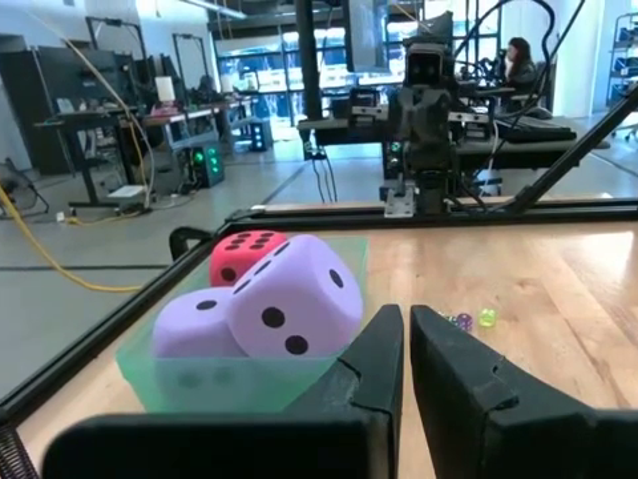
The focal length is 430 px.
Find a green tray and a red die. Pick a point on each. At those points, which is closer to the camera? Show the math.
Green tray: pixel (188, 385), depth ≈ 33.8 cm
Red die: pixel (241, 250), depth ≈ 48.0 cm
Compare the depths: 33.8 < 48.0
Closer to the camera: green tray
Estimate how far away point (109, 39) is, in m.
4.47
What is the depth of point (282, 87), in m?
4.81
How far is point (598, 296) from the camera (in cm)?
49.6
